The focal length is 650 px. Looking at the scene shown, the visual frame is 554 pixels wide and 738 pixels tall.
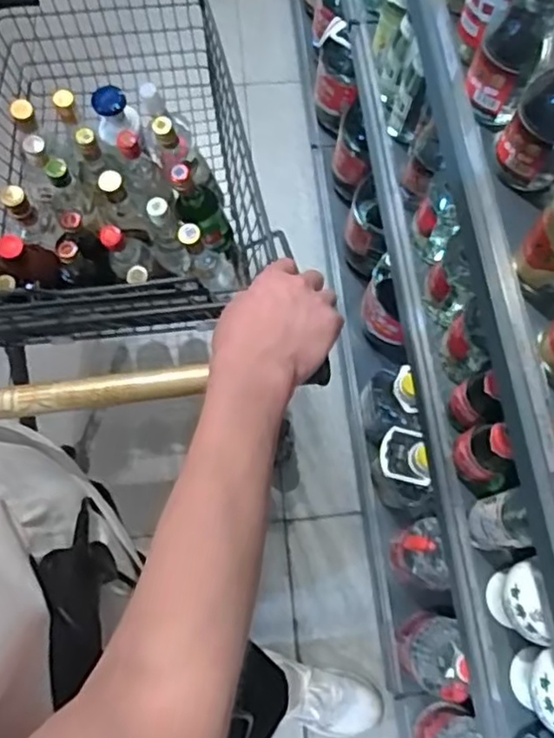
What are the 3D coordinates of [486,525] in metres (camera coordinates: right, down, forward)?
(0.268, 0.196, 0.841)

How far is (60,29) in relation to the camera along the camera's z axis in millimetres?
1056

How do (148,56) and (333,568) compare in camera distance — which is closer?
(148,56)

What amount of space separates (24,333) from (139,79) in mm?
524

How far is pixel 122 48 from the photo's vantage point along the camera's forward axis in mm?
1113

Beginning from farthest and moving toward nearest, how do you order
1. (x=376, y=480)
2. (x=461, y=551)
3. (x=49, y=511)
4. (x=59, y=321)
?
(x=376, y=480) → (x=59, y=321) → (x=461, y=551) → (x=49, y=511)

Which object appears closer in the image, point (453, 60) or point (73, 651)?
point (73, 651)

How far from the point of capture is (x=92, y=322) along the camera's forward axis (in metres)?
1.037

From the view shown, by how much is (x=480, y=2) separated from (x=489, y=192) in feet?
0.675

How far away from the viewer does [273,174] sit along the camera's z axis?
1776mm

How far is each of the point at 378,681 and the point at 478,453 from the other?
2.048 ft

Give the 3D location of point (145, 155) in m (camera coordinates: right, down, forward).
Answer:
(-0.208, -0.341, 1.001)

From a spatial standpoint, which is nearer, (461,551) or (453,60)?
(453,60)

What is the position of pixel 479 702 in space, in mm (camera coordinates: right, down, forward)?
(260, 419, 870)

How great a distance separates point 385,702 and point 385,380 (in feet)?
1.888

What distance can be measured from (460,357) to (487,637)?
14.38 inches

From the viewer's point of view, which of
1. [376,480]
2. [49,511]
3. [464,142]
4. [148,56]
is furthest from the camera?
[376,480]

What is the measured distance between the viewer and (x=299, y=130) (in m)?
1.665

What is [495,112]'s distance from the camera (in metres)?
0.686

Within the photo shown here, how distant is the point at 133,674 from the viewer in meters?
0.315

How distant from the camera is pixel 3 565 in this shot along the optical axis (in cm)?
36.6

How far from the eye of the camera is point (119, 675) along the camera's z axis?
31.4 centimetres

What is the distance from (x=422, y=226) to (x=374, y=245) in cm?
36.2
